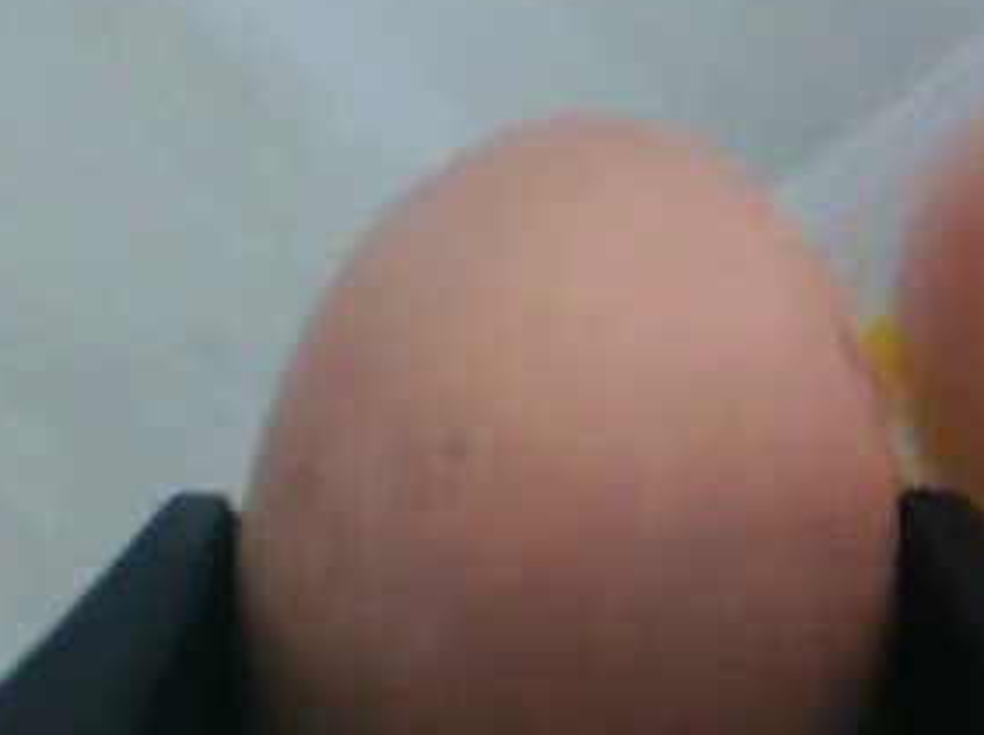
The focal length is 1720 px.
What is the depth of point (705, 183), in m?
0.110
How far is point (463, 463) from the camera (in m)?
0.096
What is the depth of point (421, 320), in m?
0.102
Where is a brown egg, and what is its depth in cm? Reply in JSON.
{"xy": [565, 572], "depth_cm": 9.4}
